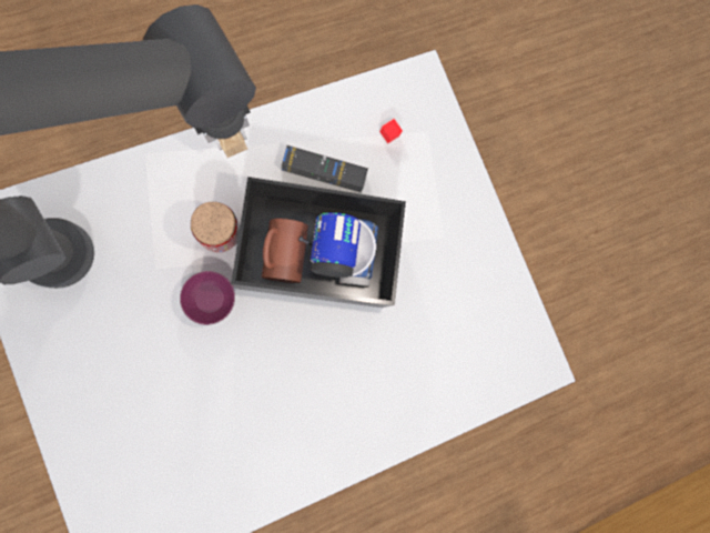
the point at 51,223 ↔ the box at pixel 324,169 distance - 52.8 cm
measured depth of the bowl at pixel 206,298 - 102.8 cm
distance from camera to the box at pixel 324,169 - 105.6 cm
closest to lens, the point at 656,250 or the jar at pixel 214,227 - the jar at pixel 214,227
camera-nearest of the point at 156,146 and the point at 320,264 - the point at 320,264
